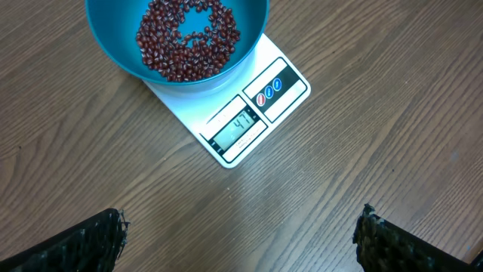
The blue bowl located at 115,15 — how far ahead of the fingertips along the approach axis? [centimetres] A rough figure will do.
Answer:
Approx. 21 centimetres.
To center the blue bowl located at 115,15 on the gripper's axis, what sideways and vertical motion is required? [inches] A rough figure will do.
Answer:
It's 5 inches to the left and 3 inches up.
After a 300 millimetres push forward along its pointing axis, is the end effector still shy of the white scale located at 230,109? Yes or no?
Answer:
No.
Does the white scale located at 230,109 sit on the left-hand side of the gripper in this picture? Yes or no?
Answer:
Yes.
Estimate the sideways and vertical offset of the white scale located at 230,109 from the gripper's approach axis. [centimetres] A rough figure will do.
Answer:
Left by 1 centimetre, down by 3 centimetres.
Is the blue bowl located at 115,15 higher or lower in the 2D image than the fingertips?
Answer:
The blue bowl located at 115,15 is higher in the 2D image.
